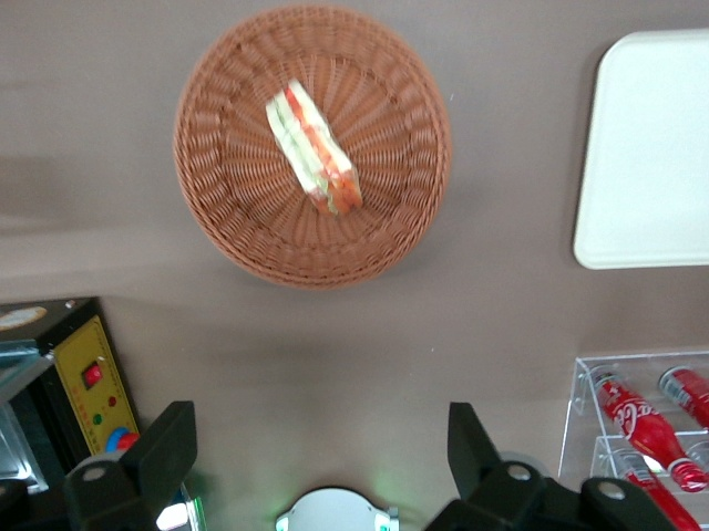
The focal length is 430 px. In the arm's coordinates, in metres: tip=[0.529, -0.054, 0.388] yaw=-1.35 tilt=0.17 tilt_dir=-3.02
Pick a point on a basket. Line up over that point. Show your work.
Basket: pixel (222, 199)
Where the gripper would land: (350, 213)
Gap right in the picture ≈ -0.150 m
Gap up in the picture ≈ 0.019 m
Picture right, in the arm's axes = (cos(yaw), sin(yaw)) = (cos(-1.35), sin(-1.35)) = (0.219, -0.976)
Picture up, in the arm's axes = (-sin(yaw), cos(yaw)) = (0.976, 0.219)
Move = gap right × picture right + gap up × picture up = -0.150 × (0.219, -0.976) + 0.019 × (0.976, 0.219) = (-0.014, 0.151) m
New position = tip + move = (0.529, -0.054) + (-0.014, 0.151) = (0.515, 0.097) m
Distance to move = √((-0.014)² + 0.151²) = 0.152 m
Lined up before moving (within 0.02 m)? 0.152 ≥ 0.02, so no
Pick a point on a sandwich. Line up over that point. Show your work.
Sandwich: pixel (312, 146)
Where the gripper would land: (350, 213)
Gap right in the picture ≈ -0.033 m
Gap up in the picture ≈ 0.082 m
Picture right, in the arm's axes = (cos(yaw), sin(yaw)) = (cos(-1.35), sin(-1.35)) = (0.219, -0.976)
Picture up, in the arm's axes = (-sin(yaw), cos(yaw)) = (0.976, 0.219)
Move = gap right × picture right + gap up × picture up = -0.033 × (0.219, -0.976) + 0.082 × (0.976, 0.219) = (0.073, 0.050) m
New position = tip + move = (0.529, -0.054) + (0.073, 0.050) = (0.602, -0.004) m
Distance to move = √(0.073² + 0.050²) = 0.088 m
Lined up before moving (within 0.02 m)? 0.088 ≥ 0.02, so no
